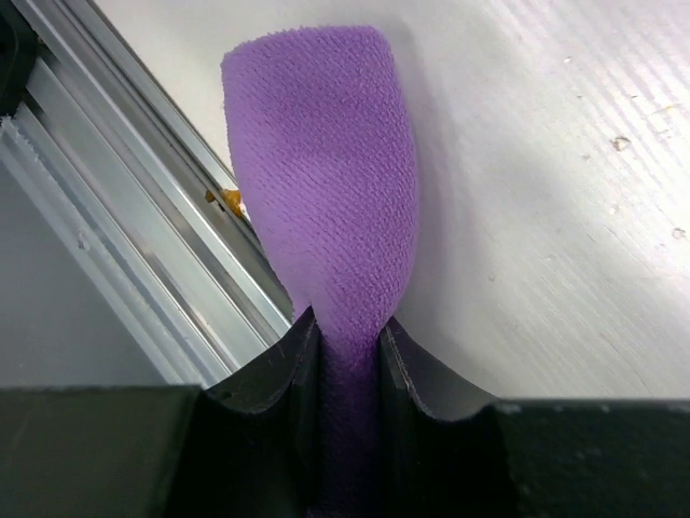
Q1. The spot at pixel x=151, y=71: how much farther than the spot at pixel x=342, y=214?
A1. 7.7cm

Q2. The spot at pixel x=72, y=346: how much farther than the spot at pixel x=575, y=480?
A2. 23.8cm

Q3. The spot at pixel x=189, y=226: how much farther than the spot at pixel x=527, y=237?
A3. 6.1cm

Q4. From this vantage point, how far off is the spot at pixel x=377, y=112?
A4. 12.5cm

